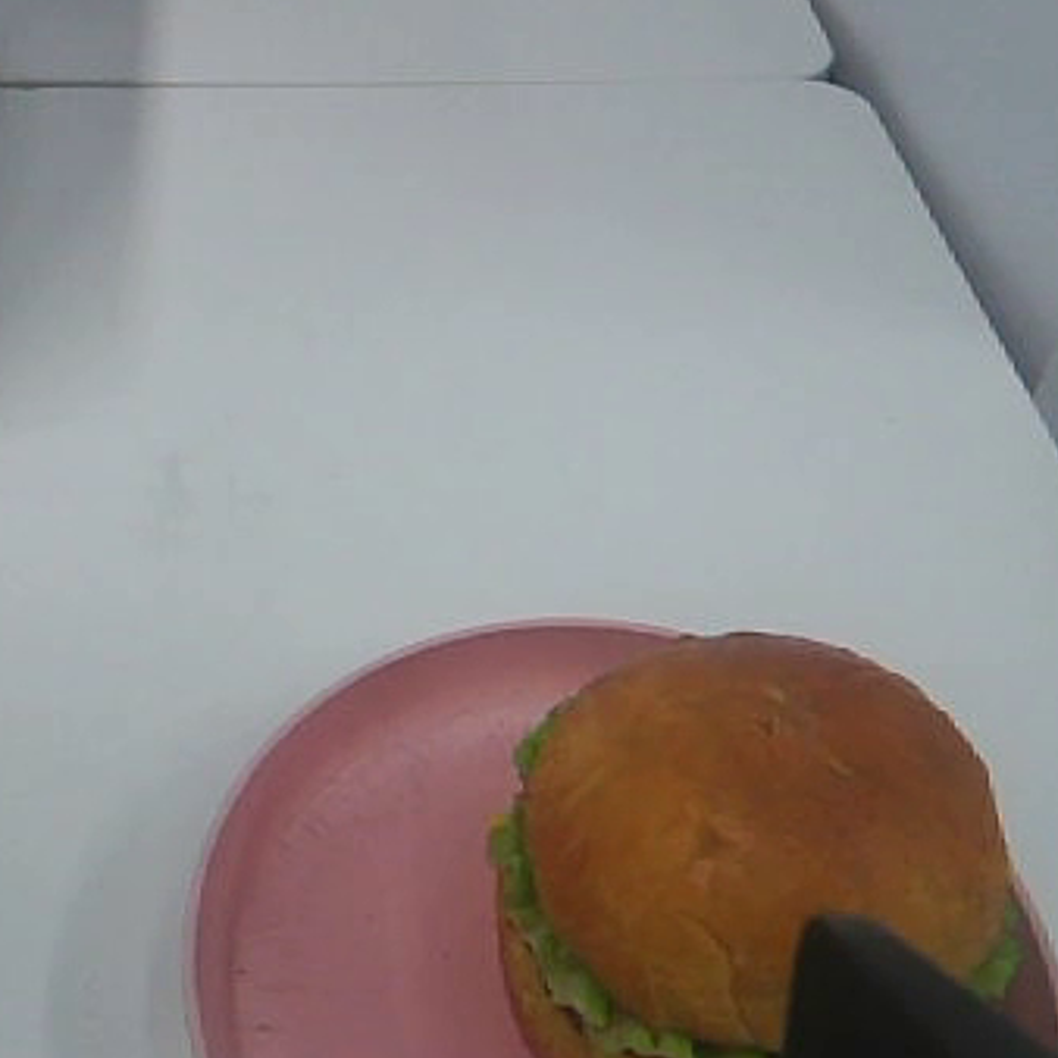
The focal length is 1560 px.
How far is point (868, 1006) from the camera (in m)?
0.104
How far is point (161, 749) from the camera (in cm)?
44.7
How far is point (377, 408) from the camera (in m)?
0.551
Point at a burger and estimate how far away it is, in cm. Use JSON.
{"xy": [740, 787], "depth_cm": 31.8}
